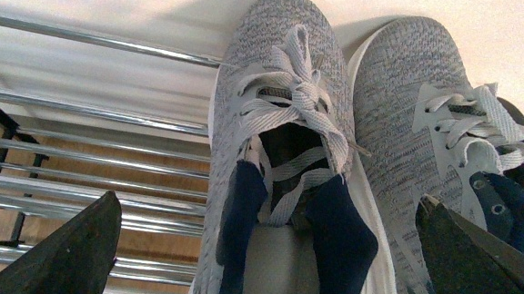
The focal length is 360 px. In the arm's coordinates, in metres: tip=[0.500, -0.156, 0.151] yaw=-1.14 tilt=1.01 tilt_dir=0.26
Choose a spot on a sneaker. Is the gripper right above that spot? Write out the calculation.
Sneaker: pixel (442, 141)
Where the gripper would land: (225, 230)
Offset right in the picture ~ 0.124 m
Offset up in the picture ~ 0.056 m
Picture right, in the arm's axes = (cos(yaw), sin(yaw)) = (cos(-1.14), sin(-1.14)) = (0.418, -0.909)
Picture up, in the arm's axes = (-sin(yaw), cos(yaw)) = (0.909, 0.418)
Move = offset right * picture right + offset up * picture up = 0.124 * (0.418, -0.909) + 0.056 * (0.909, 0.418) = (0.103, -0.089) m
Target = tip + move = (0.500, -0.156) + (0.103, -0.089) = (0.603, -0.245) m
Length of the move = sqrt(0.103**2 + (-0.089)**2) = 0.136 m
Lined up (within 0.02 m)? 0.136 >= 0.02, so no
